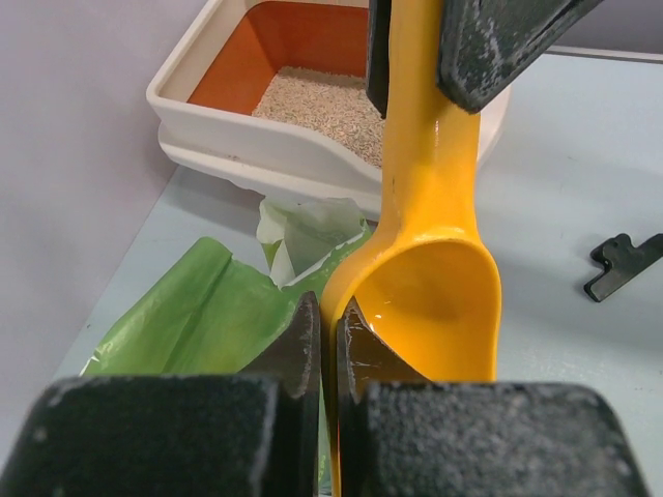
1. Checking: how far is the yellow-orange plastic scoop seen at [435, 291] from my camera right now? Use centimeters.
That's 14.1 cm.
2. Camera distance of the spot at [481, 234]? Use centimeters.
Its depth is about 47.3 cm.
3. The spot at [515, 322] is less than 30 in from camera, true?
yes
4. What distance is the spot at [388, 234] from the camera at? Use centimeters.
Roughly 11.6 cm.
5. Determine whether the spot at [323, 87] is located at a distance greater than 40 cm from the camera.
yes
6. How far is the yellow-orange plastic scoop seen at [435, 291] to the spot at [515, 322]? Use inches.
About 13.0 in.
